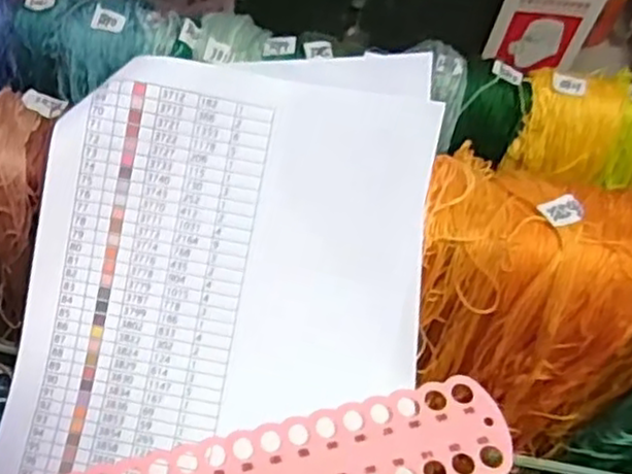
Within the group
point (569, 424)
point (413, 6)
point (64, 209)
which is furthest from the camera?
point (413, 6)

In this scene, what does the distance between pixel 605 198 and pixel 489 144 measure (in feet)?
0.599

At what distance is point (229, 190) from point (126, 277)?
3.05 inches

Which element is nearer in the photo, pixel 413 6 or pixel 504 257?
pixel 504 257

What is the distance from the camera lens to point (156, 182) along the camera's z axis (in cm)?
39.2

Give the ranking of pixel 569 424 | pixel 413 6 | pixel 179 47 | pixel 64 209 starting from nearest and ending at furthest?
pixel 64 209 → pixel 569 424 → pixel 179 47 → pixel 413 6

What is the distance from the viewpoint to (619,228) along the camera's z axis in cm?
43.5

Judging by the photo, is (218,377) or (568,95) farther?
(568,95)

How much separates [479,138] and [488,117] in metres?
0.017

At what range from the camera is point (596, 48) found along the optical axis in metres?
1.737

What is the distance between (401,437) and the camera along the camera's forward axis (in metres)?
0.389

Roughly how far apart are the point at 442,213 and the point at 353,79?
0.095 meters

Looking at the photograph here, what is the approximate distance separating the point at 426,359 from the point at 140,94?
25.9 centimetres

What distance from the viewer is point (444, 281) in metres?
0.441

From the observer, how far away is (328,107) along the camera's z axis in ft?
1.325

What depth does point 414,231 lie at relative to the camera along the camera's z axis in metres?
0.403

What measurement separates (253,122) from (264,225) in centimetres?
5.9

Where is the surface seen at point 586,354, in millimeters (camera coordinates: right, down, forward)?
(167, 76, 471)

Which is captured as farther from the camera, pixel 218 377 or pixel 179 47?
pixel 179 47

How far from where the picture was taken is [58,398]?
37.6cm

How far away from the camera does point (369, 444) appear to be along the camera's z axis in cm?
38.4

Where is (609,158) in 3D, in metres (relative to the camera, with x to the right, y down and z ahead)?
(0.238, -0.063, 0.635)

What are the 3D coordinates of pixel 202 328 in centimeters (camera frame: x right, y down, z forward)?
(-6.5, 5.2, 39.5)
